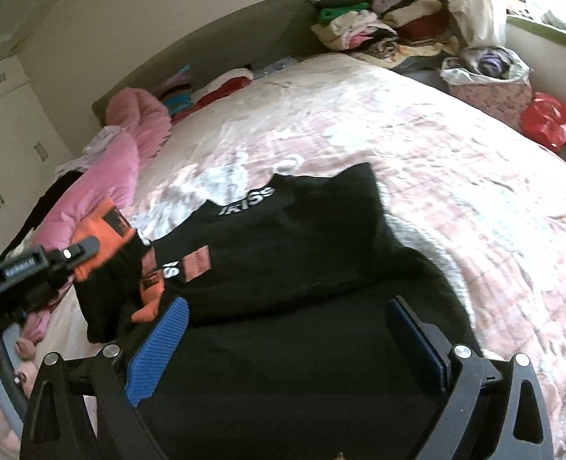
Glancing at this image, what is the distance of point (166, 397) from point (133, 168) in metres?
0.772

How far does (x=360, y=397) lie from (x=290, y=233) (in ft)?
0.640

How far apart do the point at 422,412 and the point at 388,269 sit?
0.129 meters

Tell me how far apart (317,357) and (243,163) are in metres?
0.426

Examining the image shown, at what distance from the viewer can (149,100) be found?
4.691 ft

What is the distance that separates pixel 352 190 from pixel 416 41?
4.964ft

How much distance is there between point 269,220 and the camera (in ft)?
1.060

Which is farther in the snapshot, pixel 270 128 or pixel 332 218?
pixel 270 128

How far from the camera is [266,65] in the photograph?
5.167 ft

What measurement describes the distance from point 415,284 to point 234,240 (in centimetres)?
22.4

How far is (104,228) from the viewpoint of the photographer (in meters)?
0.198

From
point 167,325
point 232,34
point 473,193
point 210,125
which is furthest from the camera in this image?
point 232,34

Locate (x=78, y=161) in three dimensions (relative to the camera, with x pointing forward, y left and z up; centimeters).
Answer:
(84.3, 96.6, 32.5)

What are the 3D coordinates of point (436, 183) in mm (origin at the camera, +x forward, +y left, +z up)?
(270, -196, 59)

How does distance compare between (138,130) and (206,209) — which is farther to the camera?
(138,130)

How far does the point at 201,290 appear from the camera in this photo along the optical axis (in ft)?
0.905

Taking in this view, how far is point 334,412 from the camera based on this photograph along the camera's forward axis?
142mm

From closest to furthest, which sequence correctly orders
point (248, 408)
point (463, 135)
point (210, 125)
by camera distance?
point (248, 408)
point (463, 135)
point (210, 125)

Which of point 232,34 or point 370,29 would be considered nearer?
point 370,29

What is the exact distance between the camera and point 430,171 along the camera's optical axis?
0.288 meters

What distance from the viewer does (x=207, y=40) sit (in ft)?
4.665

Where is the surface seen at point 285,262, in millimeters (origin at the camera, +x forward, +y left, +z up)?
(266, -3, -35)

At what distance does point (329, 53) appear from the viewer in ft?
4.330
